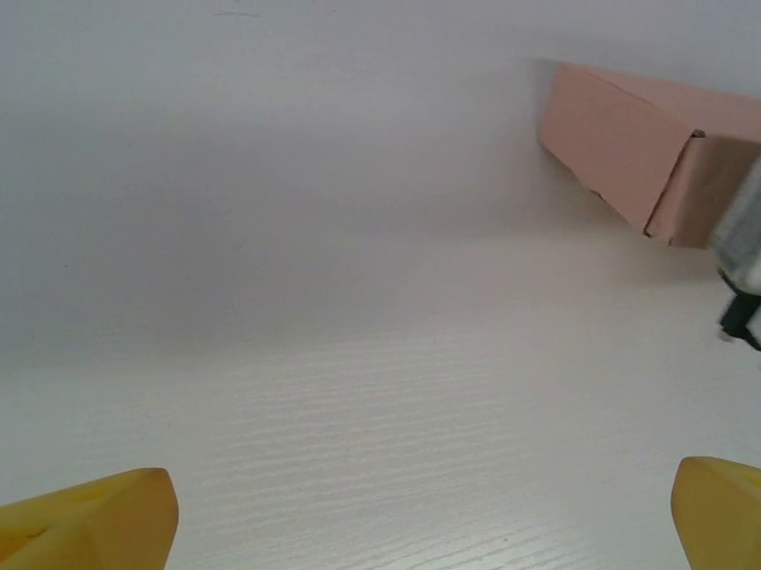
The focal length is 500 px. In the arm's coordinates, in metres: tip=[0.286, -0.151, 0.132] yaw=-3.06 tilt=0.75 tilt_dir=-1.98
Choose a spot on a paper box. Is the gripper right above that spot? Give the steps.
Paper box: at (632, 142)
Going straight down, the gripper lands at: (294, 443)
Gap right in the picture: about 0.101 m
Gap up in the picture: about 0.109 m
Picture right, in the arm's axes = (cos(yaw), sin(yaw)) = (cos(-3.06), sin(-3.06)) = (-0.997, -0.082)
Picture up, in the arm's axes = (-sin(yaw), cos(yaw)) = (0.082, -0.997)
Move = gap right * picture right + gap up * picture up = 0.101 * (-0.997, -0.082) + 0.109 * (0.082, -0.997) = (-0.092, -0.117) m
Goal = tip + move = (0.286, -0.151) + (-0.092, -0.117) = (0.194, -0.268) m
Length of the move = sqrt((-0.092)^2 + (-0.117)^2) = 0.149 m
Lined up (within 0.02 m)? 0.149 >= 0.02, so no
